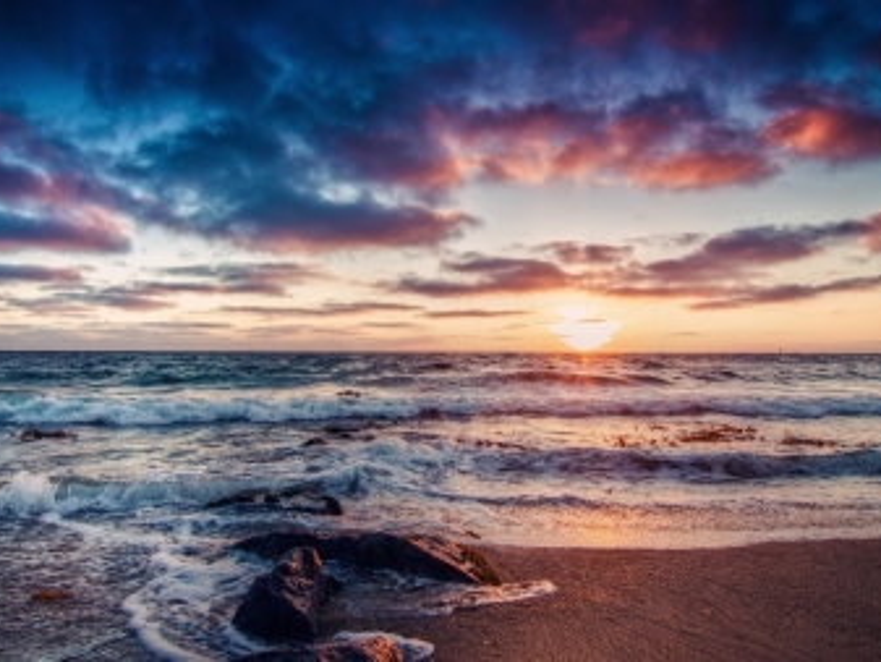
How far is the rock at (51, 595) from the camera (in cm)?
592.6
